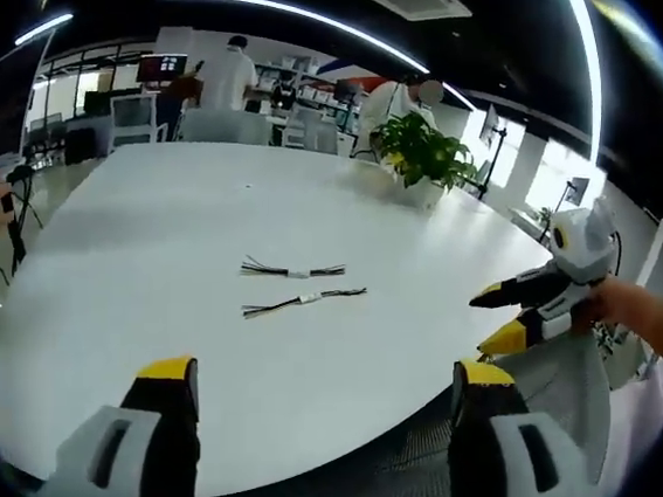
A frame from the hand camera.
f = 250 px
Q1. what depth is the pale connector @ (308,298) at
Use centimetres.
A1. 32.3 centimeters.

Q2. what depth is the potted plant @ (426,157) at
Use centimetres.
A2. 73.8 centimeters.

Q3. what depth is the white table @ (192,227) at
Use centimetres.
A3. 38.6 centimeters.

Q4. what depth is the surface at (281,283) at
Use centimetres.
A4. 33.4 centimeters.

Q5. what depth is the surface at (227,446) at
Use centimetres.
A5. 13.9 centimeters.

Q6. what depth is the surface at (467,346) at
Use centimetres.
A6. 31.3 centimeters.

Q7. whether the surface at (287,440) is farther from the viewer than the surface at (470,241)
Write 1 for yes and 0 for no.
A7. 0

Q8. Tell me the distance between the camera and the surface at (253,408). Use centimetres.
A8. 17.8 centimeters.

